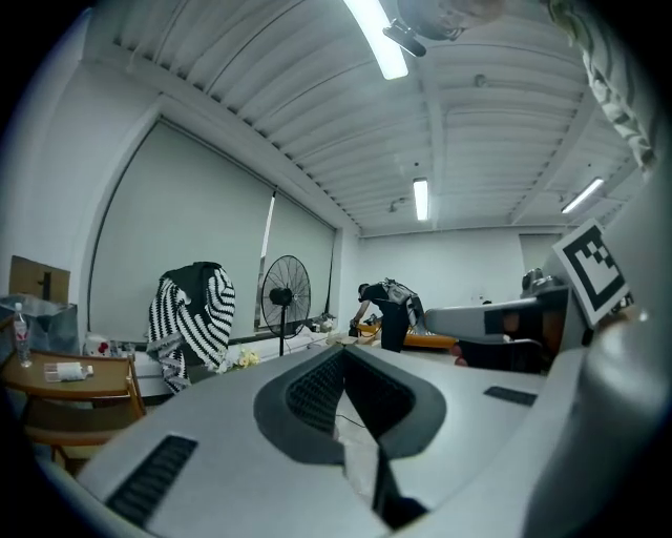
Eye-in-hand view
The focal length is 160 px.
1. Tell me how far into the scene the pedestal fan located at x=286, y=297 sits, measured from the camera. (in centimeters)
145.3 cm, roughly.
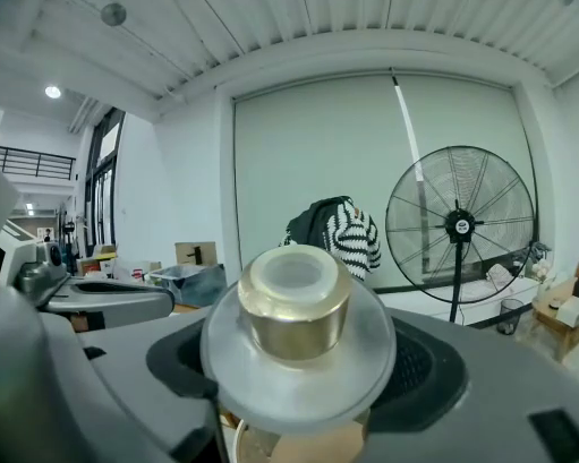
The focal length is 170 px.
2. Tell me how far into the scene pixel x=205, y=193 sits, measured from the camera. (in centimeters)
155.1 cm, roughly.
